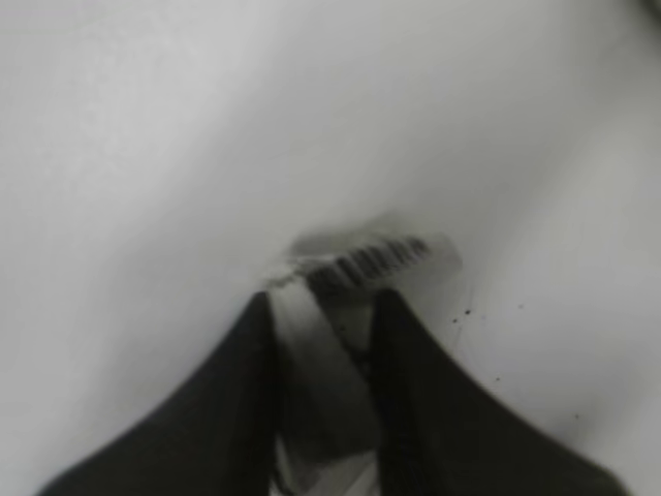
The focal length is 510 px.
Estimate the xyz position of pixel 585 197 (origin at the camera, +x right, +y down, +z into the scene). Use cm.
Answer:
(5.9, -0.7, 11.9)

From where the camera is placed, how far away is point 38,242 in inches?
4.13

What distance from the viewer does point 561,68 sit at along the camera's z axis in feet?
0.364

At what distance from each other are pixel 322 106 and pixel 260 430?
6.4 cm

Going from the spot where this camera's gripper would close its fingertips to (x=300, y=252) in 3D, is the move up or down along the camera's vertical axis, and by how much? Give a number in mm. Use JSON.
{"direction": "up", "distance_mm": 20}

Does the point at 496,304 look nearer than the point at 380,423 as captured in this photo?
No

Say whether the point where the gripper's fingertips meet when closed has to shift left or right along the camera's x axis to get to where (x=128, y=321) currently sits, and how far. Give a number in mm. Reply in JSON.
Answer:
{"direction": "left", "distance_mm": 43}

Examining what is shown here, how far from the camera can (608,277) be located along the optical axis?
0.124m

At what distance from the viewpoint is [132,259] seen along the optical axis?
108 millimetres

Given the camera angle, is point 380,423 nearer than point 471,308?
Yes

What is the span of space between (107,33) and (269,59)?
31mm

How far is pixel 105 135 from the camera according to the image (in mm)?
102

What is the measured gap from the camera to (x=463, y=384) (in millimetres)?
81

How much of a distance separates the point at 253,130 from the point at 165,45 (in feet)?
0.075

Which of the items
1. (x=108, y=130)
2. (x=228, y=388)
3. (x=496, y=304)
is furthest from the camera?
(x=496, y=304)

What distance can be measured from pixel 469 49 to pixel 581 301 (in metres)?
0.066

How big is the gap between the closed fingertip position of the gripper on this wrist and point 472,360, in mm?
36

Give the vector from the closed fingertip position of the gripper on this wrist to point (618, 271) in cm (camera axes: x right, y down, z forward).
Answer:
(7.1, -1.5, 0.3)

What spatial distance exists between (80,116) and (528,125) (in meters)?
0.094

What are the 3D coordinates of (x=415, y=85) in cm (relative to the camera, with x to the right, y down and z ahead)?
(1.8, -3.1, 10.8)

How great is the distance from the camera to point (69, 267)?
0.107 metres

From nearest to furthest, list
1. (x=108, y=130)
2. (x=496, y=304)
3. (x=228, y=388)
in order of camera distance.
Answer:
(x=228, y=388) < (x=108, y=130) < (x=496, y=304)

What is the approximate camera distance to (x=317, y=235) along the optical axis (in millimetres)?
112

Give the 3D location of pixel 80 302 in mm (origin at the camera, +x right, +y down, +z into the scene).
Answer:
(-54, 16, 109)

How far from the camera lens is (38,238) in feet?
0.344

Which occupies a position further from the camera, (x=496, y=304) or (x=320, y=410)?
(x=496, y=304)
